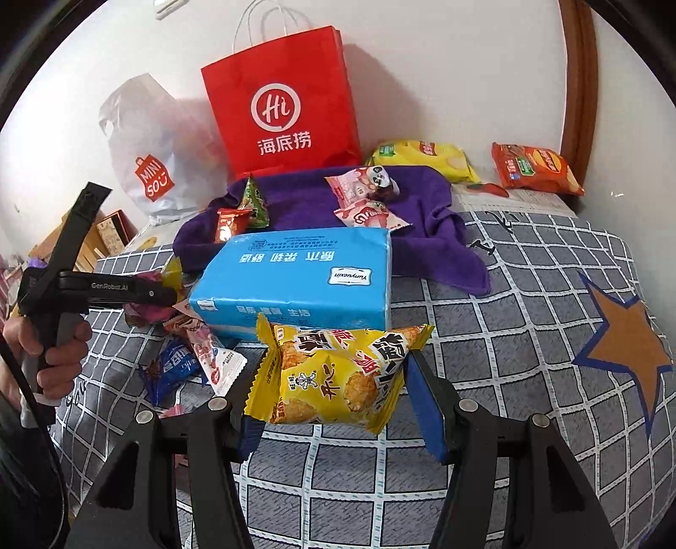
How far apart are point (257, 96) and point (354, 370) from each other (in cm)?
41.6

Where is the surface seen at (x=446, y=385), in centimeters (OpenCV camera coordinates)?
(3.6, 3.4, 8.0)

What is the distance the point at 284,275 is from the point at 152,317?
0.152 meters

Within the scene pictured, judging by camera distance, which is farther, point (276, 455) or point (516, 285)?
point (516, 285)

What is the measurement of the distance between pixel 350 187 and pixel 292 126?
15.6 cm

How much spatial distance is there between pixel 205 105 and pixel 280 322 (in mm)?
516

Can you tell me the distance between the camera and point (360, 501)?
0.366 feet

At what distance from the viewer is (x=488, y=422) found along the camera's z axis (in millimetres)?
61

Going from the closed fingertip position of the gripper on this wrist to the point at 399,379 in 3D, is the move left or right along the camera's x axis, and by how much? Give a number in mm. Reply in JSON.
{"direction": "right", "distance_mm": 24}

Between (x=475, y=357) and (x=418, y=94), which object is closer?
(x=475, y=357)

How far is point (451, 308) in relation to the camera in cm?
20.8

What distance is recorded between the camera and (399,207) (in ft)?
1.041

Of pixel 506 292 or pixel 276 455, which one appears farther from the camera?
pixel 506 292

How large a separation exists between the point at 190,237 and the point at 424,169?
349mm

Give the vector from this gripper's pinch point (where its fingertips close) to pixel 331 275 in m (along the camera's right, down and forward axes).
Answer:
(-0.009, -0.044, 0.043)

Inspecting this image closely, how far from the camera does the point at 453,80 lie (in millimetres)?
329

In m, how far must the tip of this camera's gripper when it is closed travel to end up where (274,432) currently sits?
0.084

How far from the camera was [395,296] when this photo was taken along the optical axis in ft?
0.744

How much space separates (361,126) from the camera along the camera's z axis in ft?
1.403

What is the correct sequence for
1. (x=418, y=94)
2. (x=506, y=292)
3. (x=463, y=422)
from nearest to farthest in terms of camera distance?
(x=463, y=422), (x=506, y=292), (x=418, y=94)

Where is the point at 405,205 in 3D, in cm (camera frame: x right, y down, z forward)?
(8.0, -10.7, 32.0)

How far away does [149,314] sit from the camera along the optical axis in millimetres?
202

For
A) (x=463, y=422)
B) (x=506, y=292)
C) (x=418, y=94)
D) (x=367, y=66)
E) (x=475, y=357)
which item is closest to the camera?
(x=463, y=422)

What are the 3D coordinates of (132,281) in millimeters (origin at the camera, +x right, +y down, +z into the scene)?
(-179, -5, 167)

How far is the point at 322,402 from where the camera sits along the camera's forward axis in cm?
8.9

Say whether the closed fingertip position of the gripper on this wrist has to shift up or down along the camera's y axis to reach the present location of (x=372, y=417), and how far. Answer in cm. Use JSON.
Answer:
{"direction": "down", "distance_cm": 2.2}

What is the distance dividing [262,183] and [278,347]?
39.0 centimetres
